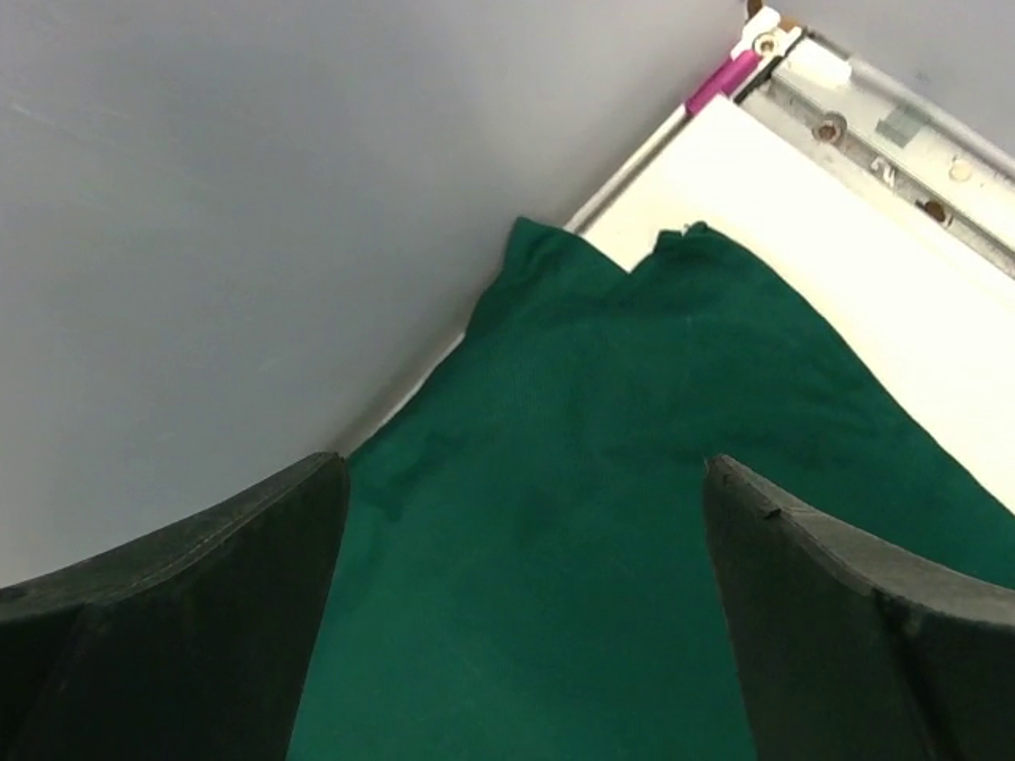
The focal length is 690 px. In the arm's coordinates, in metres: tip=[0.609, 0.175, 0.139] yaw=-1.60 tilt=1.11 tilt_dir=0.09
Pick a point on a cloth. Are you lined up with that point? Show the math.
Cloth: at (522, 633)
Where the gripper would land if it went straight down: (602, 496)
Offset right in the image ≈ -0.032 m
Offset up in the image ≈ -0.051 m
Image right, in the arm's axes = (cos(yaw), sin(yaw)) = (cos(-1.60), sin(-1.60)) = (-0.029, -1.000)
Image up, in the arm's axes = (-sin(yaw), cos(yaw)) = (1.000, -0.029)
Move = offset right × image right + offset up × image up = -0.032 × (-0.029, -1.000) + (-0.051) × (1.000, -0.029) = (-0.050, 0.033) m
New position = tip + move = (0.609, 0.175) + (-0.050, 0.033) = (0.559, 0.208) m
Distance to move = √((-0.050)² + 0.033²) = 0.060 m
Lined up (within 0.02 m)? 0.060 ≥ 0.02, so no
